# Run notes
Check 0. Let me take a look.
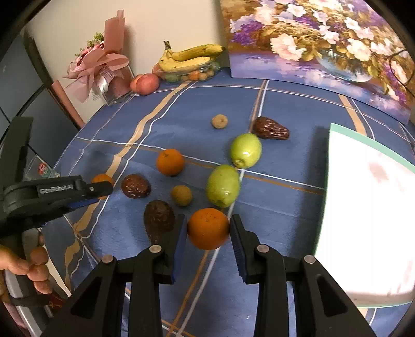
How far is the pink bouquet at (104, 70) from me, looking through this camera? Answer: 13.1 inches
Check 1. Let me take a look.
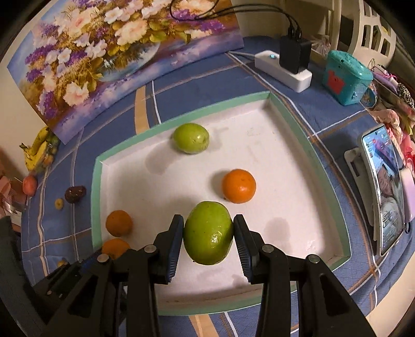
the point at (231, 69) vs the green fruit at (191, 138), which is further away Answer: The point at (231, 69)
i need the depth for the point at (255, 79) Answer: 9.6 inches
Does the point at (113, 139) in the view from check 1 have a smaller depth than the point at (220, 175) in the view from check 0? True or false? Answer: False
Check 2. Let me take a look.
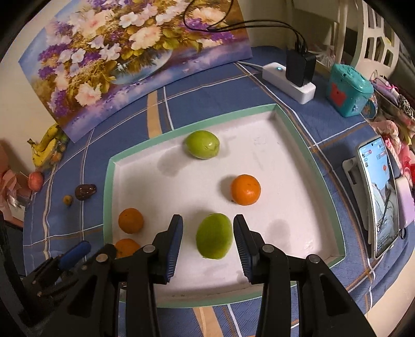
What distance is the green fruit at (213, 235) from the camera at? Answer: 5.8 inches
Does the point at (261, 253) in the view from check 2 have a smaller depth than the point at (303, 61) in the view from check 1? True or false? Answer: True
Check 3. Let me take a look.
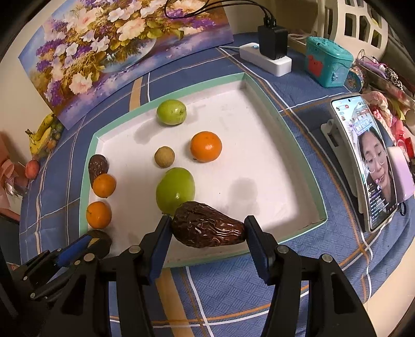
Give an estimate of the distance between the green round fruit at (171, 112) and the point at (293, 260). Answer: 8.2 inches
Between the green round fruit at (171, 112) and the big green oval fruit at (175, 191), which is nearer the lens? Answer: The big green oval fruit
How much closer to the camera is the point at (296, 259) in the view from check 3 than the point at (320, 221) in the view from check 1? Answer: 3.1 inches
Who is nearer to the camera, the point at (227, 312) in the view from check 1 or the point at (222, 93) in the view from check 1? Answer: The point at (227, 312) in the view from check 1
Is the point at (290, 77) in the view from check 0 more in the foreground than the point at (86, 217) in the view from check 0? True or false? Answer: False
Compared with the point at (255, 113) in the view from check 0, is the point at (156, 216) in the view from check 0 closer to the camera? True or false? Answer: True
